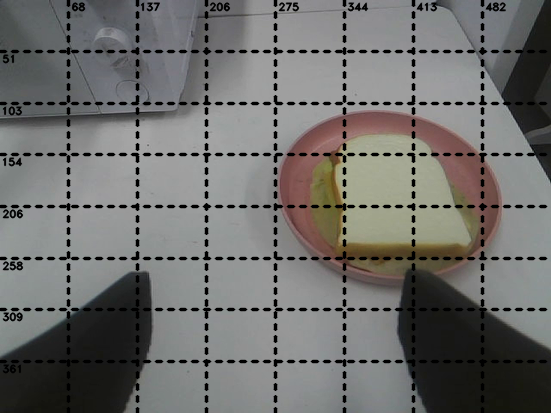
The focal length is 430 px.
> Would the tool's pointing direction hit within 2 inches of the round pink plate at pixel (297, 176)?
no
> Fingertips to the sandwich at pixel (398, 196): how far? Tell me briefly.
Close to 11.0 inches.
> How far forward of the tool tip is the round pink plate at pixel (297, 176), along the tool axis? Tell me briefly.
About 12.7 inches along the axis.
